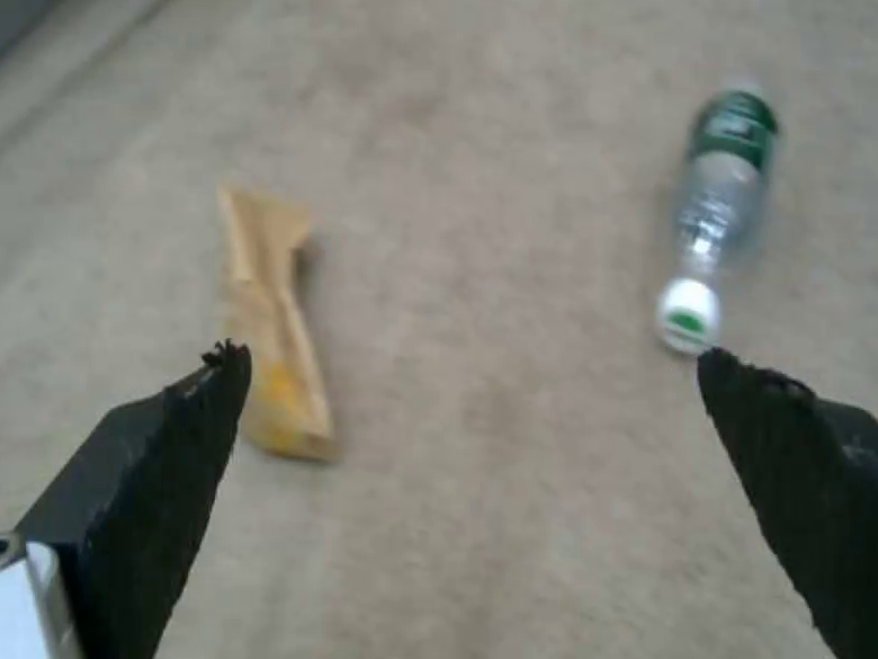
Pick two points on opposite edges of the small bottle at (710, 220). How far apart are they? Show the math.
True span ≈ 5.3 cm
Edge pixels: (677, 213), (754, 230)
Apparent span = √((754 - 677)² + (230 - 213)²) = 79 px
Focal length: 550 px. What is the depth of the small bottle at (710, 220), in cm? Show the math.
Distance = focal length × true span / apparent span = 550 × 5.3 / 79 = 36.9 cm
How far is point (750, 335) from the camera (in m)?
0.360
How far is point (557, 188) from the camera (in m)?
0.467
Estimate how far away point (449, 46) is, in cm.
63.9
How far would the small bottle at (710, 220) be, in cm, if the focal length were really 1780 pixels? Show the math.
Distance = focal length × true span / apparent span = 1780 × 5.3 / 79 = 119.4 cm
